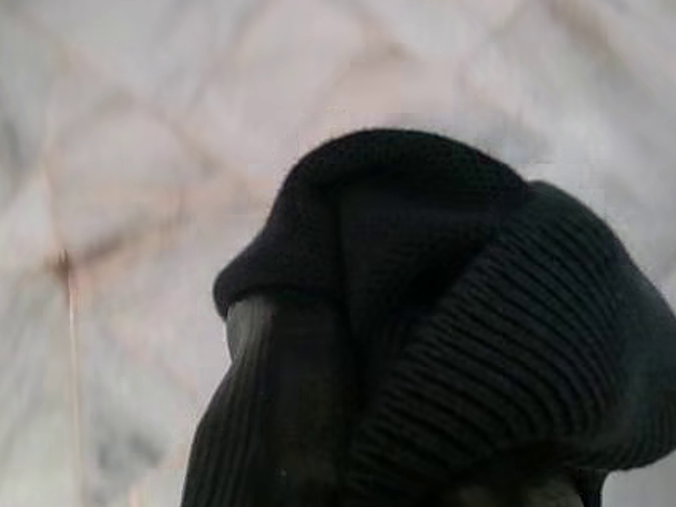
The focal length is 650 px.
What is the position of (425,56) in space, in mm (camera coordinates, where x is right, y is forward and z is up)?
(106, 791, 241)

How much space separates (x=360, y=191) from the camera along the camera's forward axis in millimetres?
84

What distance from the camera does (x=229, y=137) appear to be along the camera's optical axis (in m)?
0.78

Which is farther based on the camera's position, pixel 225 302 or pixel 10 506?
pixel 10 506

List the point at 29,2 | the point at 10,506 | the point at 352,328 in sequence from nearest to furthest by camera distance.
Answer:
the point at 352,328, the point at 10,506, the point at 29,2

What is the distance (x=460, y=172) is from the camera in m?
0.08

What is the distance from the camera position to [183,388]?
2.278 feet

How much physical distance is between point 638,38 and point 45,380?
31.47 inches

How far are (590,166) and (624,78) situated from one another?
0.408ft

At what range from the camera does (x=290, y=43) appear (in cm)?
81.1

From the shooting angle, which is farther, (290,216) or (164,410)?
(164,410)

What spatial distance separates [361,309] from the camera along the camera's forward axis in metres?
0.07

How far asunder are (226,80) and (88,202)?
23.0 cm

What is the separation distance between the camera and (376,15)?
81.2 cm

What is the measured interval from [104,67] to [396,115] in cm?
38.6

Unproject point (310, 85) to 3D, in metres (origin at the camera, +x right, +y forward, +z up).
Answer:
(-0.034, 0.793, 0.208)

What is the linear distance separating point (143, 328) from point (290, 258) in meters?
0.68

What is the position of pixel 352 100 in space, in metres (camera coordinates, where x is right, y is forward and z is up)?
(0.017, 0.783, 0.185)

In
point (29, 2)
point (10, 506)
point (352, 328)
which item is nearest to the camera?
point (352, 328)

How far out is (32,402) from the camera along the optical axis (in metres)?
0.71

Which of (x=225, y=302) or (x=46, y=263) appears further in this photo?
(x=46, y=263)

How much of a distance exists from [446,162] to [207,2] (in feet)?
2.75

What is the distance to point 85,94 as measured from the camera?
0.81m
